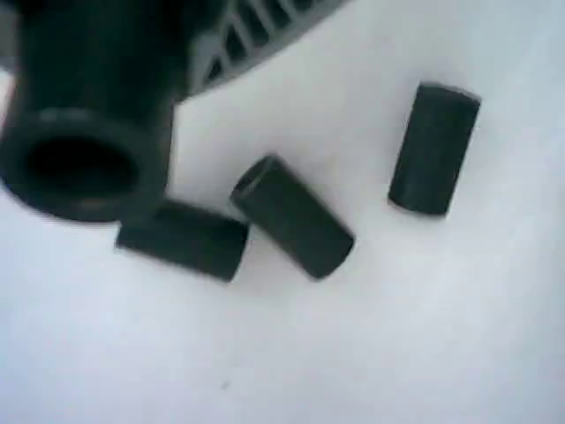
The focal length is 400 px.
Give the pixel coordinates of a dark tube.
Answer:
(88, 116)

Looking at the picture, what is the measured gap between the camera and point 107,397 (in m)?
0.22

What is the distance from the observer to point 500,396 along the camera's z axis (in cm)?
22.6

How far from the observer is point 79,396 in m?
0.22

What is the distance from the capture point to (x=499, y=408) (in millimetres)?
224

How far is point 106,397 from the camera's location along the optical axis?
222mm
